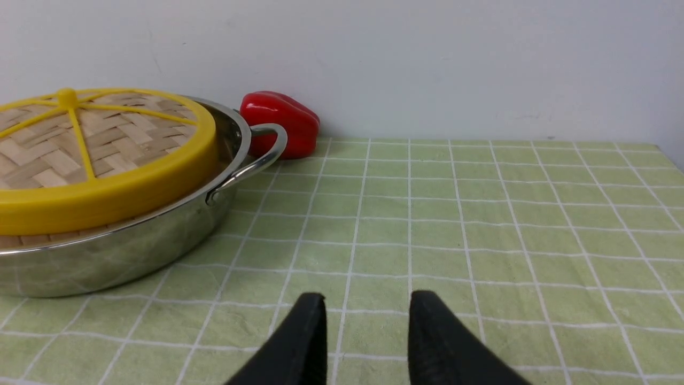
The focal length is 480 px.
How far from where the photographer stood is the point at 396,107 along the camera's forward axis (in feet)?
1.675

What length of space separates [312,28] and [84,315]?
32.0cm

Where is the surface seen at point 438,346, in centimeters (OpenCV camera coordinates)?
(1.8, 2.8, 9.1)

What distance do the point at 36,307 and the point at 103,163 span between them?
4.20 inches

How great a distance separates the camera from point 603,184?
1.378 ft

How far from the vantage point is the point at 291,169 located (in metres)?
0.470

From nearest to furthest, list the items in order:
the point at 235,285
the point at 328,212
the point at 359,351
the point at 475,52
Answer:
1. the point at 359,351
2. the point at 235,285
3. the point at 328,212
4. the point at 475,52

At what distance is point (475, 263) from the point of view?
338 mm

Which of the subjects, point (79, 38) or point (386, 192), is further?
point (79, 38)

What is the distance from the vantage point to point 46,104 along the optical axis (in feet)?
1.204

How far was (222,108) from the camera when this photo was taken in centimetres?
41.1

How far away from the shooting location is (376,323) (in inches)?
11.55

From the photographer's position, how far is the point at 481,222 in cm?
37.9

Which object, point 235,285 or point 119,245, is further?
point 235,285

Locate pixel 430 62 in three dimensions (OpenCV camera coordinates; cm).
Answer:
(8.8, -13.2, 47.9)

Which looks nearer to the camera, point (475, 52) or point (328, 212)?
point (328, 212)

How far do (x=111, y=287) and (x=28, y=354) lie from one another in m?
0.061

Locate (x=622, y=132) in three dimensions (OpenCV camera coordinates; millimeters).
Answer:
(286, -66, 496)

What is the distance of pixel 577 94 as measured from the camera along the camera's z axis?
480mm

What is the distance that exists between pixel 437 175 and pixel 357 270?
0.152 m

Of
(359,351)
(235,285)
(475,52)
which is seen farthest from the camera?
(475,52)

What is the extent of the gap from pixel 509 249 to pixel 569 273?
0.137 feet

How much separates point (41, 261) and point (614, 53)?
0.488 m
